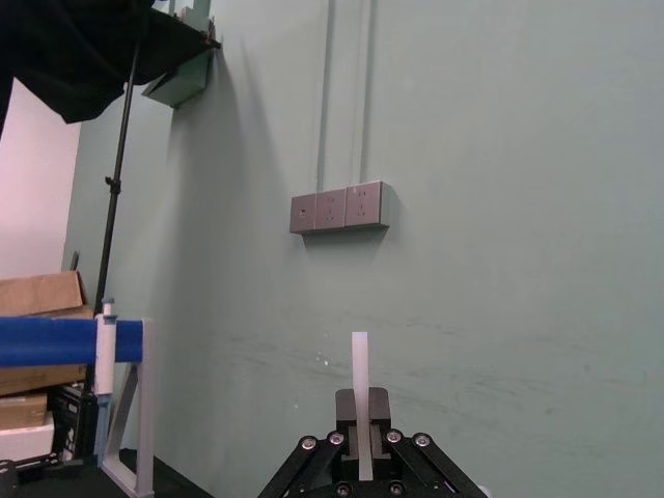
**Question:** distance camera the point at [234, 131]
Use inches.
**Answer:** 50.7

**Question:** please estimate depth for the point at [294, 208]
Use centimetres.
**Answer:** 99.1

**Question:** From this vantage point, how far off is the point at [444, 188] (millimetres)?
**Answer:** 767

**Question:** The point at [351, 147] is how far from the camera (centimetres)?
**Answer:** 94.1

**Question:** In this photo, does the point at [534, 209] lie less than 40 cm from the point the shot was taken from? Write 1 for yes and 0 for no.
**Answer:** 0

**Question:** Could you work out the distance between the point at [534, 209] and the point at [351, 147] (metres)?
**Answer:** 0.440

